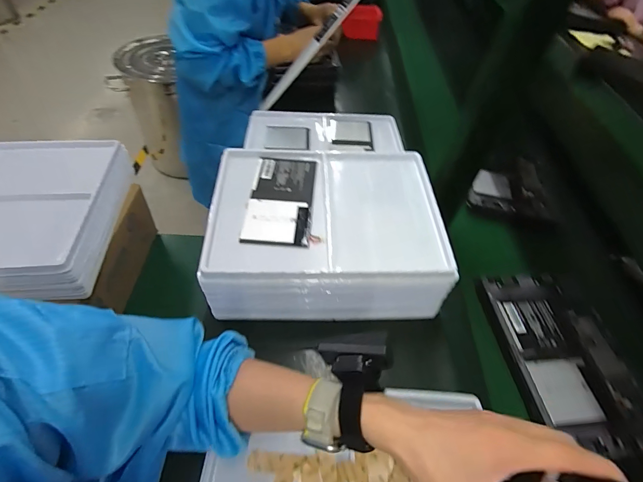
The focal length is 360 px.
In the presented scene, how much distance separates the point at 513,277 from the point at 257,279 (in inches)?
15.85

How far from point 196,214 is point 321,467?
5.402 feet

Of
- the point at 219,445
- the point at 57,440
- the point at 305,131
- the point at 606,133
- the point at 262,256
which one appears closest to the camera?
the point at 57,440

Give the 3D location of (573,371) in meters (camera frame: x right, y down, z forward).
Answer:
(0.337, 0.174, 0.479)

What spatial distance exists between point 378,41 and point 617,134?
2.407 feet

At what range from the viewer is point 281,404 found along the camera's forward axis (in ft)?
1.059

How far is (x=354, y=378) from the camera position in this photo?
1.084 feet

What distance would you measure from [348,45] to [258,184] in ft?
2.825

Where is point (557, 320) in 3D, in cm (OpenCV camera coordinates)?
(35.1, 11.8, 53.4)

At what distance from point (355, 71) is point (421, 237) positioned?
0.846 metres

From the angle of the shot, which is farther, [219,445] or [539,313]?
[539,313]

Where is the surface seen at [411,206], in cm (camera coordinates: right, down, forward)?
(14.3, -5.5, 56.7)

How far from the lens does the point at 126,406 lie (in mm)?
309

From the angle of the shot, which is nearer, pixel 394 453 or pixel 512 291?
pixel 394 453

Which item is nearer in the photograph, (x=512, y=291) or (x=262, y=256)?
(x=262, y=256)

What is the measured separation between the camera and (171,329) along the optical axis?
36.3cm

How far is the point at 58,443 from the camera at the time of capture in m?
0.262

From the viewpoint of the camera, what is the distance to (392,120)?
0.824 metres

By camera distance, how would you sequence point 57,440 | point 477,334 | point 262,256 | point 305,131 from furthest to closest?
point 305,131, point 477,334, point 262,256, point 57,440

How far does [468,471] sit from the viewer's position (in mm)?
267

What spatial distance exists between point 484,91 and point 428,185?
159mm

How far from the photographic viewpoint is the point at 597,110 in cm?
92.7

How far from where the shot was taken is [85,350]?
11.33 inches
